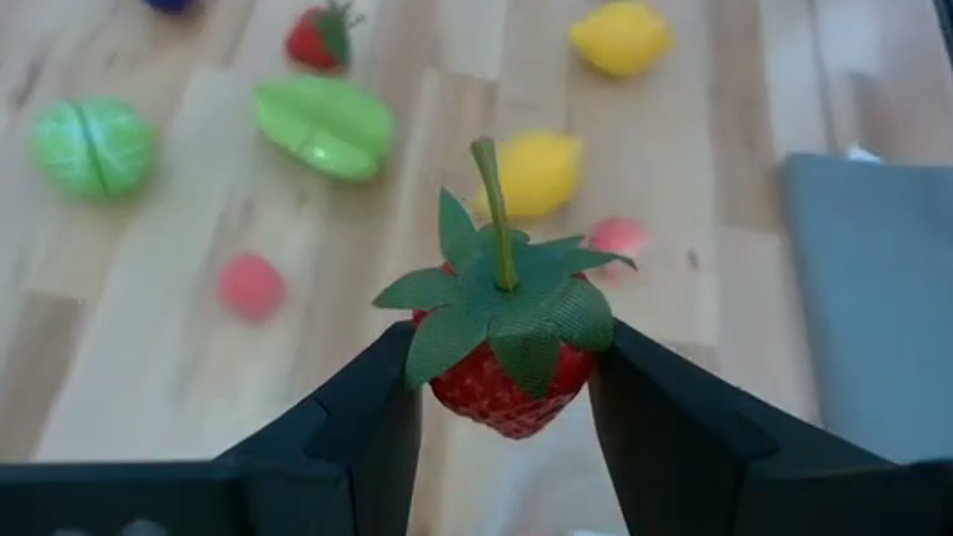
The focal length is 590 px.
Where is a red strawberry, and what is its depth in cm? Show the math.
Position in the image: (319, 35)
Edges: (294, 25), (348, 39)
Size in pixels = √((348 - 294)² + (39 - 25)²) = 56 px
Actual size ≈ 3.1 cm
Depth = focal length × actual size / size in pixels = 590 × 3.1 / 56 = 32.7 cm
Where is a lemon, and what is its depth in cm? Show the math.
Position in the image: (622, 37)
Edges: (589, 61), (656, 15)
Size in pixels = √((656 - 589)² + (61 - 15)²) = 81 px
Actual size ≈ 4.9 cm
Depth = focal length × actual size / size in pixels = 590 × 4.9 / 81 = 35.7 cm
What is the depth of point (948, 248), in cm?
33.1
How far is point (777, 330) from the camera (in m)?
0.31
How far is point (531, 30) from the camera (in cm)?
38.1
